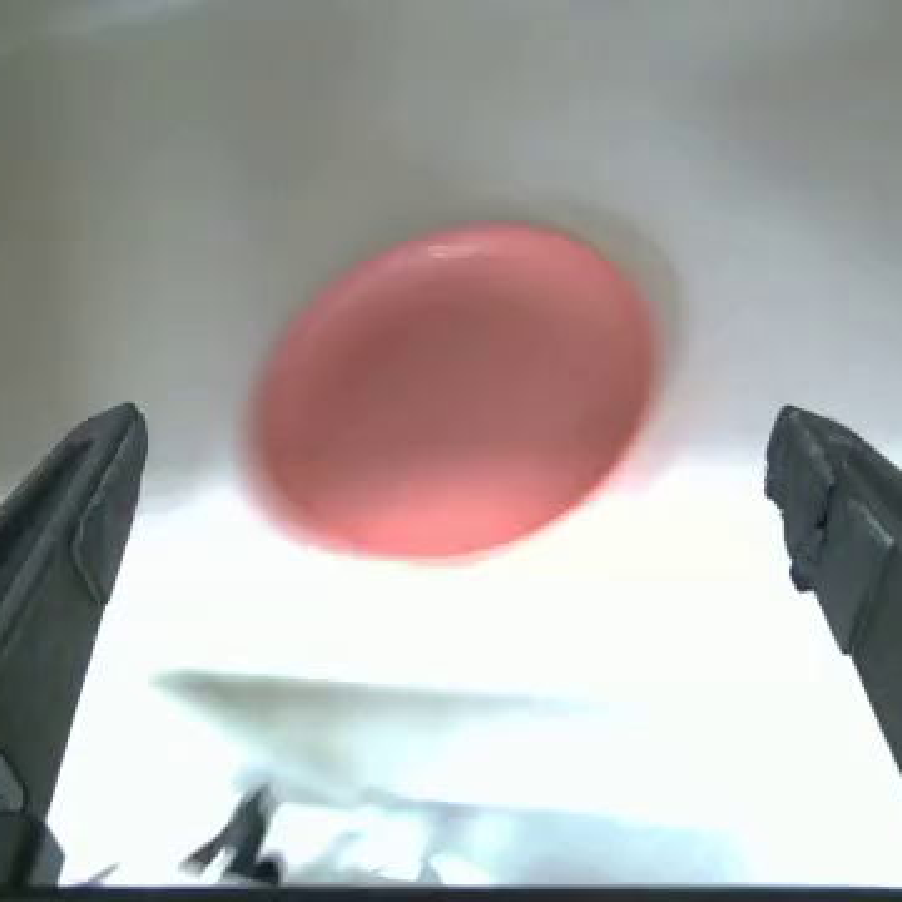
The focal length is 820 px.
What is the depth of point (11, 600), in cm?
8.3
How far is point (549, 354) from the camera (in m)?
0.320
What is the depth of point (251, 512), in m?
0.338
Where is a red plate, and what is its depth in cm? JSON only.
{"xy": [459, 389], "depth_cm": 32.9}
